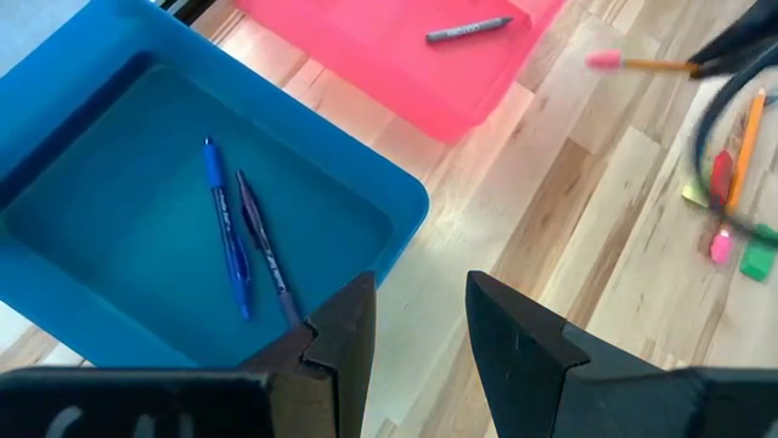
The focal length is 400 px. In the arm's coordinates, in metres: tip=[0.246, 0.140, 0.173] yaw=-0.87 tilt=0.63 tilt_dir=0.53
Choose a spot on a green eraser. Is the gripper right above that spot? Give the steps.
Green eraser: pixel (757, 260)
Where the gripper would land: (375, 317)
Error right in the picture ≈ 0.333 m
Error up in the picture ≈ 0.049 m
Picture right, in the arm's axes = (cos(yaw), sin(yaw)) = (cos(-0.87), sin(-0.87)) = (0.645, -0.764)
Picture up, in the arm's axes = (-sin(yaw), cos(yaw)) = (0.764, 0.645)
Move = error right × picture right + error up × picture up = 0.333 × (0.645, -0.764) + 0.049 × (0.764, 0.645) = (0.252, -0.223) m
Goal = tip + move = (0.246, 0.140) + (0.252, -0.223) = (0.498, -0.083) m
Distance to move = √(0.252² + (-0.223)²) = 0.337 m
Lined up (within 0.02 m)? 0.337 ≥ 0.02, so no
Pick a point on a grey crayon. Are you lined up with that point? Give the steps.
Grey crayon: pixel (490, 24)
Where the gripper would land: (375, 317)
Error right in the picture ≈ 0.103 m
Error up in the picture ≈ 0.263 m
Picture right, in the arm's axes = (cos(yaw), sin(yaw)) = (cos(-0.87), sin(-0.87)) = (0.645, -0.764)
Picture up, in the arm's axes = (-sin(yaw), cos(yaw)) = (0.764, 0.645)
Move = error right × picture right + error up × picture up = 0.103 × (0.645, -0.764) + 0.263 × (0.764, 0.645) = (0.267, 0.091) m
Goal = tip + move = (0.246, 0.140) + (0.267, 0.091) = (0.513, 0.231) m
Distance to move = √(0.267² + 0.091²) = 0.282 m
Lined up (within 0.02 m)? 0.282 ≥ 0.02, so no
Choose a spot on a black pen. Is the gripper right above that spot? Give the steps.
Black pen: pixel (252, 218)
Where the gripper would land: (375, 317)
Error right in the picture ≈ -0.092 m
Error up in the picture ≈ 0.070 m
Picture right, in the arm's axes = (cos(yaw), sin(yaw)) = (cos(-0.87), sin(-0.87)) = (0.645, -0.764)
Picture up, in the arm's axes = (-sin(yaw), cos(yaw)) = (0.764, 0.645)
Move = error right × picture right + error up × picture up = -0.092 × (0.645, -0.764) + 0.070 × (0.764, 0.645) = (-0.006, 0.115) m
Goal = tip + move = (0.246, 0.140) + (-0.006, 0.115) = (0.240, 0.255) m
Distance to move = √((-0.006)² + 0.115²) = 0.115 m
Lined up (within 0.02 m)? 0.115 ≥ 0.02, so no
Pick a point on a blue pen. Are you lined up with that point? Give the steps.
Blue pen: pixel (236, 257)
Where the gripper would land: (375, 317)
Error right in the picture ≈ -0.101 m
Error up in the picture ≈ 0.040 m
Picture right, in the arm's axes = (cos(yaw), sin(yaw)) = (cos(-0.87), sin(-0.87)) = (0.645, -0.764)
Picture up, in the arm's axes = (-sin(yaw), cos(yaw)) = (0.764, 0.645)
Move = error right × picture right + error up × picture up = -0.101 × (0.645, -0.764) + 0.040 × (0.764, 0.645) = (-0.035, 0.103) m
Goal = tip + move = (0.246, 0.140) + (-0.035, 0.103) = (0.211, 0.243) m
Distance to move = √((-0.035)² + 0.103²) = 0.109 m
Lined up (within 0.02 m)? 0.109 ≥ 0.02, so no
